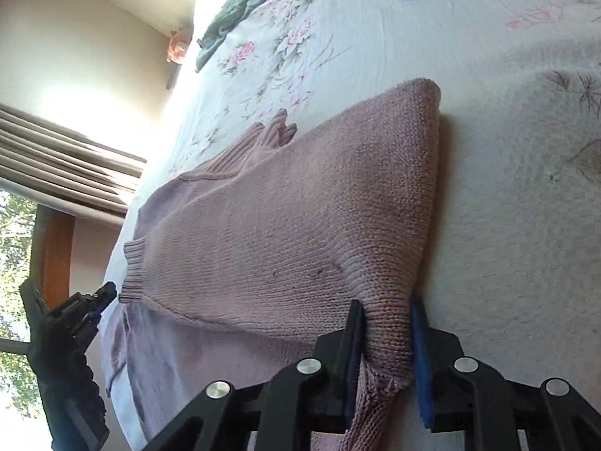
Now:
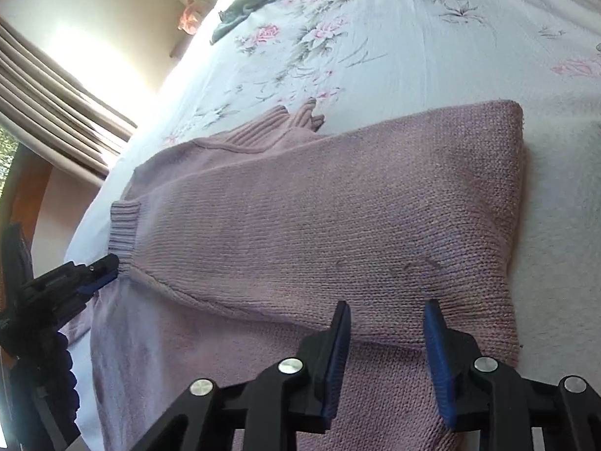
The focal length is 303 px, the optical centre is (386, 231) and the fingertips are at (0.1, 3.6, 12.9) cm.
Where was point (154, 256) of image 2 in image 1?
[158, 286]
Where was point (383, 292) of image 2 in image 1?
[306, 297]
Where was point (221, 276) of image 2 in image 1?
[204, 296]
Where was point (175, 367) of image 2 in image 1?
[189, 378]
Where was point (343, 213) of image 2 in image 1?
[277, 228]
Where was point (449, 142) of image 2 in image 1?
[357, 140]
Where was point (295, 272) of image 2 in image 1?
[249, 287]
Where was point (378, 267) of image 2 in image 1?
[302, 274]
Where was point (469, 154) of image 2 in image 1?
[376, 147]
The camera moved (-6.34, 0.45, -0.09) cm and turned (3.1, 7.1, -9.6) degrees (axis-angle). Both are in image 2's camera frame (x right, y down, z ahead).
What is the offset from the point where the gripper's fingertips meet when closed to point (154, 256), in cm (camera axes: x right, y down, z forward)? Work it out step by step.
Match in image 1: (158, 286)
Lens distortion: too large to triangulate
Estimated depth ≈ 20.7 cm
Right of the camera ≈ -20.2 cm
Down from the camera ≈ 2.2 cm
Offset = (right, down, depth) − fingertips = (-20.2, 2.2, 20.7) − (0.1, 3.6, 12.9) = (-20.3, -1.4, 7.8) cm
Would closing now pinch that exact spot? no
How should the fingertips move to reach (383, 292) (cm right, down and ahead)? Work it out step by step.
Match in image 1: (306, 297)
Lens distortion: small
Corrected for the turn = (306, 297) rotated by (-3.1, -7.1, 9.6) degrees = (251, 299)
Disparity in x = 251 − 383 = -132 px
Pixels from centre = 251 − 386 = -135 px
Depth = (focal length × move right − pixels from centre × move ahead) / disparity = (303 × (-6.34) − (-135) × (-0.09)) / (-132) = (-1921.02 − 12.15) / (-132) = -1933.17 / (-132) = 14.6 cm
Right of the camera = (x − centre x) × depth / focal length = (383 − 386) × 14.6 / 303 = -0.1 cm
Down from the camera = (y − centre y) × depth / focal length = (292 − 231) × 14.6 / 303 = 2.9 cm
Offset = (right, down, depth) − fingertips = (-0.1, 2.9, 14.6) − (0.1, 3.6, 12.9) = (-0.2, -0.7, 1.7) cm
Would closing now pinch that exact spot? no
